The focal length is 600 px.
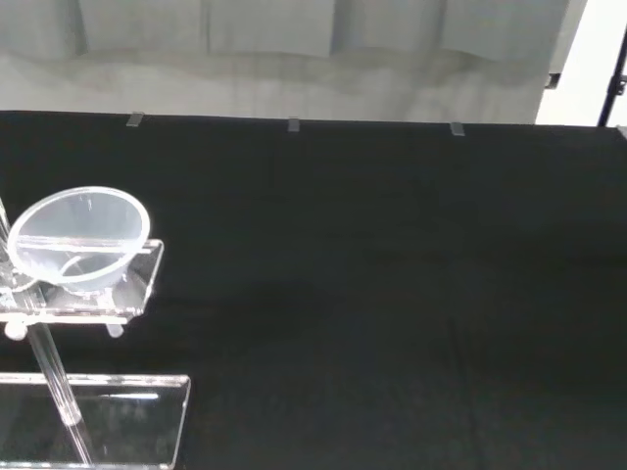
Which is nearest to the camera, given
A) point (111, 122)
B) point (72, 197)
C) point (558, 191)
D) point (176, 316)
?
point (72, 197)

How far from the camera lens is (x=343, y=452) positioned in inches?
20.93

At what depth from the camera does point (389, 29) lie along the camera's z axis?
47.40 inches

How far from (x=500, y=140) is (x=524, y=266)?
31.0cm

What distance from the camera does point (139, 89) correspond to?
4.275 ft

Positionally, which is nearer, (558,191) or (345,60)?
(558,191)

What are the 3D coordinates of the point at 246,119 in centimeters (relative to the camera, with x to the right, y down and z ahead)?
(-11.6, -19.4, 99.6)

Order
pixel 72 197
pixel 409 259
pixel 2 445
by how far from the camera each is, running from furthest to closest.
pixel 409 259 > pixel 2 445 > pixel 72 197

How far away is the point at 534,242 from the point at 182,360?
46.3 centimetres

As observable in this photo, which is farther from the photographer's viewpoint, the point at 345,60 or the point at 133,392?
the point at 345,60

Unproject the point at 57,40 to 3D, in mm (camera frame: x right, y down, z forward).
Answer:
(-507, -384, 1184)

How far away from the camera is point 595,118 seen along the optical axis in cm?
146.8

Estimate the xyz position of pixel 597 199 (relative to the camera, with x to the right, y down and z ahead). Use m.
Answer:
(0.397, -0.052, 0.853)

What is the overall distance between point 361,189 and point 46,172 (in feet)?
1.461

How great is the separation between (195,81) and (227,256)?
0.686 m

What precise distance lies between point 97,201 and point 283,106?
37.89 inches

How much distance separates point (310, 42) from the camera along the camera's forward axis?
3.915 feet

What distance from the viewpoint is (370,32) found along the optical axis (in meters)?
1.204

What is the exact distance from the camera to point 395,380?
0.594 meters

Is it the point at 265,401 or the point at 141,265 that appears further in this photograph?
the point at 265,401

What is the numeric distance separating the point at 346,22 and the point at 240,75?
0.850 ft

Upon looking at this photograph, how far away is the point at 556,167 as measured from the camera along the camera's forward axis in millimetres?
914

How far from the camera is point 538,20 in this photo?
1.231 metres
